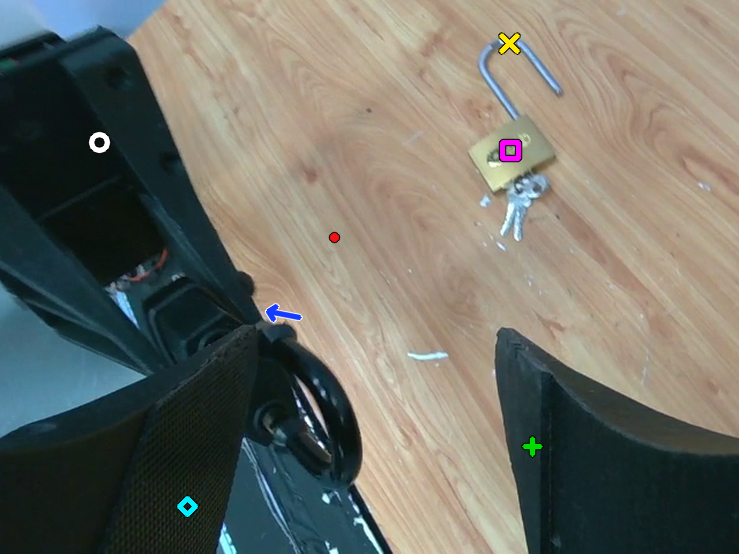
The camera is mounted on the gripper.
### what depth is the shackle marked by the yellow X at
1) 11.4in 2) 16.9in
2)

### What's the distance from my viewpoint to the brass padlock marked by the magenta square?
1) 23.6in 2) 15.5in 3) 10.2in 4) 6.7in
2)

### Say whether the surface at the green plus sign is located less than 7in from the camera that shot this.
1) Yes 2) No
1)

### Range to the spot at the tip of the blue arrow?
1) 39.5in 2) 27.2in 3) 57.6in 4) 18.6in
4)

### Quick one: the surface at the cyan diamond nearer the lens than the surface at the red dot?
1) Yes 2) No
1)

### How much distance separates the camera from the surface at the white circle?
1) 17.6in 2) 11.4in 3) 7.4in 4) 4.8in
3)

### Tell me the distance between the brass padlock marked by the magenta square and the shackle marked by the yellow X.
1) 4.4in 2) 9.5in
1)

